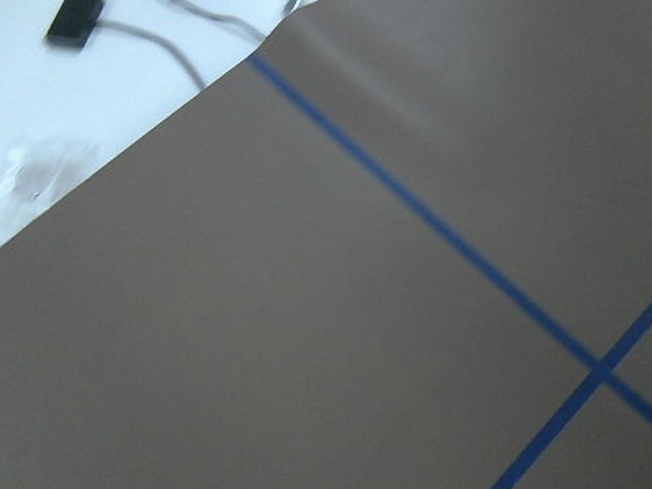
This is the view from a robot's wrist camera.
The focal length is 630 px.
Is the surface at (424, 435) less than 720 mm out from the lens?
Answer: Yes.
Is the surface at (149, 68) less than 1000 mm out from the lens?
Answer: Yes.
Is the surface at (8, 407) less than 250 mm out from the lens?
Answer: No.
Is the surface at (239, 360) less than 900 mm out from the lens?
Answer: Yes.
Is the surface at (448, 140) less than 1000 mm out from the lens?
Answer: Yes.
Is the surface at (345, 234) less than 230 mm out from the lens?
Answer: No.
Checking: how far is the surface at (8, 407) from the surface at (149, 68)? Reply in plain English.
Answer: ~317 mm
